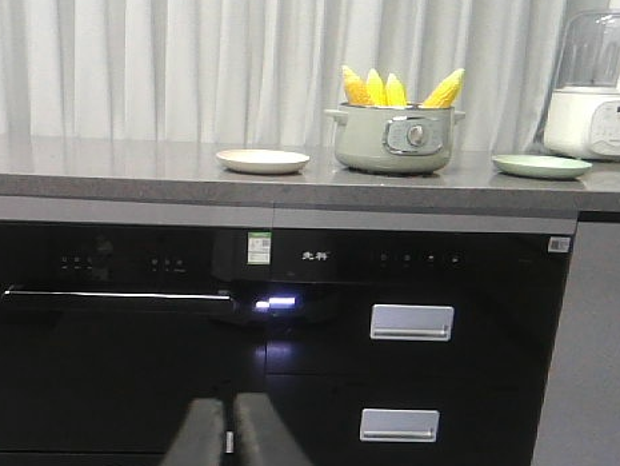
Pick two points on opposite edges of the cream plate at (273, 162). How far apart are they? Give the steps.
Real size ≈ 17.0 cm
Edge pixels: (222, 162), (307, 162)
Size in the image = 307 − 222 = 85 px
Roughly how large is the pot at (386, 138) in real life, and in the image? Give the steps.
Real size ≈ 23.1 cm
Edge pixels: (335, 137), (451, 141)
Size in the image = √((451 − 335)² + (141 − 137)²) = 116 px
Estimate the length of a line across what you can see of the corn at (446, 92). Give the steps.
Real size ≈ 9.0 cm
Edge pixels: (434, 107), (463, 73)
Size in the image = √((463 − 434)² + (107 − 73)²) = 45 px
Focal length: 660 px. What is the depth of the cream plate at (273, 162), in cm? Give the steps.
Depth = focal length × real size / size in the image = 660 × 17.0 / 85 = 132.0 cm
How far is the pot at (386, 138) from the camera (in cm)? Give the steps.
Depth = focal length × real size / size in the image = 660 × 23.1 / 116 = 131.4 cm
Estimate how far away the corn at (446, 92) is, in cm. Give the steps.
Depth = focal length × real size / size in the image = 660 × 9.0 / 45 = 132.0 cm
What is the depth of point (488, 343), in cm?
134.8
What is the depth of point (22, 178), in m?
1.220
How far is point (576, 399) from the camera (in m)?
1.389
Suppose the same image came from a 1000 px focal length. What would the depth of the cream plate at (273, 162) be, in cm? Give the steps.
Depth = focal length × real size / size in the image = 1000 × 17.0 / 85 = 200.0 cm
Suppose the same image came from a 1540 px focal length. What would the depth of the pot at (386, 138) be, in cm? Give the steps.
Depth = focal length × real size / size in the image = 1540 × 23.1 / 116 = 306.7 cm
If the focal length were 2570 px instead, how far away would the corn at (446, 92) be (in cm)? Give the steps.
Depth = focal length × real size / size in the image = 2570 × 9.0 / 45 = 514.0 cm
